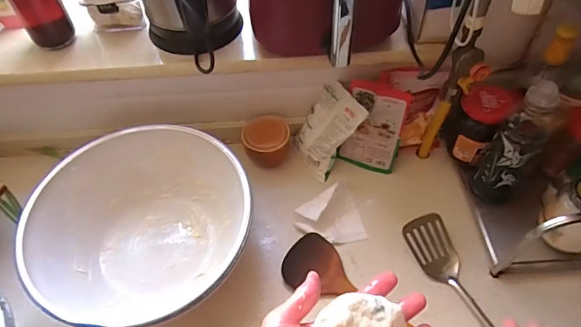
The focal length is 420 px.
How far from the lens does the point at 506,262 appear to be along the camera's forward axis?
2.089ft

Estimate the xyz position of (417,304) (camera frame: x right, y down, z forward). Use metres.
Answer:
(0.115, 0.128, 0.383)

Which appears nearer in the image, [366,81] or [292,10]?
[292,10]

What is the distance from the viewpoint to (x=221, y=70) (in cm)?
68.4

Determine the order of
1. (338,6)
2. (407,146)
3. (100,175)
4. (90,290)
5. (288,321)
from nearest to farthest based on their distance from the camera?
(288,321) < (338,6) < (90,290) < (100,175) < (407,146)

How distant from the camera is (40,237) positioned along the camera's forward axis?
2.114 ft

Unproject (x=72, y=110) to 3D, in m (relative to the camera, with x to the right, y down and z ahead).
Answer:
(-0.434, -0.106, 0.843)

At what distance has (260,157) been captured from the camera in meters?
0.791

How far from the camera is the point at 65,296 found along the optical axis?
609 millimetres

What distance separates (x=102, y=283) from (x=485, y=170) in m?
0.639

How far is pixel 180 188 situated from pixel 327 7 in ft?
1.333

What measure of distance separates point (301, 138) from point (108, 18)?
397mm

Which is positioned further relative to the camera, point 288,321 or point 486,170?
point 486,170

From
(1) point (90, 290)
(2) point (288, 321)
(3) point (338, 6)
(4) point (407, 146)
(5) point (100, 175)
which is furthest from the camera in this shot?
(4) point (407, 146)

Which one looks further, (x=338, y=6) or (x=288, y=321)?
(x=338, y=6)

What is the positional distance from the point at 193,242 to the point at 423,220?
0.381 m

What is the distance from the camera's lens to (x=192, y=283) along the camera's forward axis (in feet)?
2.136

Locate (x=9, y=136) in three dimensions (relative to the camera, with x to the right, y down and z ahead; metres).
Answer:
(-0.565, -0.054, 0.849)

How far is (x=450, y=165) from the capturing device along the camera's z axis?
2.629 ft

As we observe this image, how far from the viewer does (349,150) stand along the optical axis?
800mm

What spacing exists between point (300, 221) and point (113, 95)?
1.500ft

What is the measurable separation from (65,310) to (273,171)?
1.310ft

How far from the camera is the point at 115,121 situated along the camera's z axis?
2.916ft
